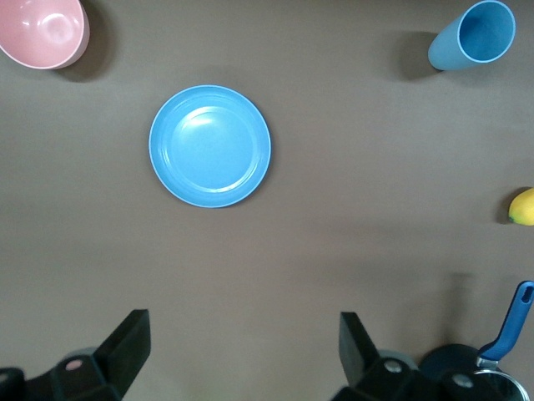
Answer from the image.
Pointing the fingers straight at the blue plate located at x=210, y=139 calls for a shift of 0.084 m left and 0.119 m up.
